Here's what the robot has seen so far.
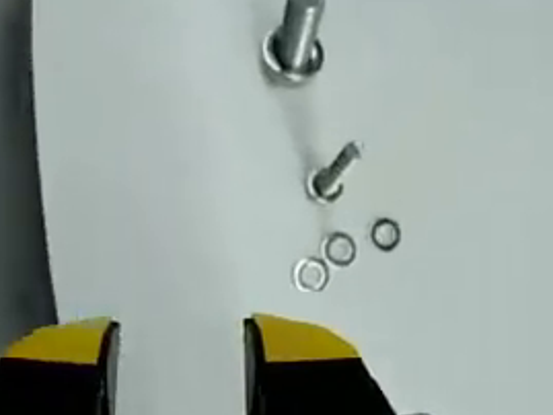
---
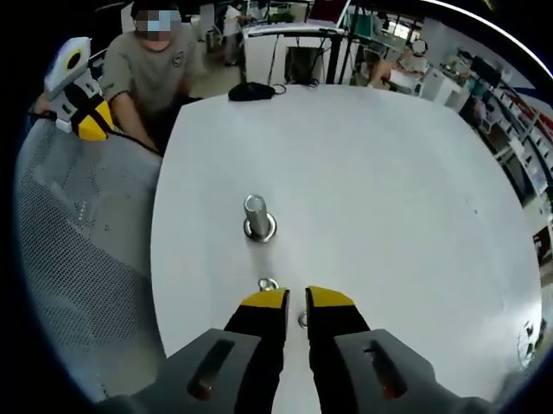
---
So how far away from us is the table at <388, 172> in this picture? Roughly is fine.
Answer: 11 inches
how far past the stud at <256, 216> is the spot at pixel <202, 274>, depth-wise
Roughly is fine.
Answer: 1 inch
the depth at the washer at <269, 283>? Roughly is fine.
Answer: 7 inches
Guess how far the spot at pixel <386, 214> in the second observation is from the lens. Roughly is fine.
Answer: 9 inches
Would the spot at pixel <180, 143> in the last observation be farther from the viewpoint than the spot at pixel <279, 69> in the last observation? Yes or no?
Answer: no
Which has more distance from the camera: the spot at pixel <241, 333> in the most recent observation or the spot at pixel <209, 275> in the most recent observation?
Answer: the spot at pixel <209, 275> in the most recent observation
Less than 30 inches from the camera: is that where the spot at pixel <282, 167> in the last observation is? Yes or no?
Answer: yes
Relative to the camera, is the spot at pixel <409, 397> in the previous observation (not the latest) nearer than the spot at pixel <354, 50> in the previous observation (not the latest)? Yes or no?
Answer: yes
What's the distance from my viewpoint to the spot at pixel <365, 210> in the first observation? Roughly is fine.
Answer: 10 inches
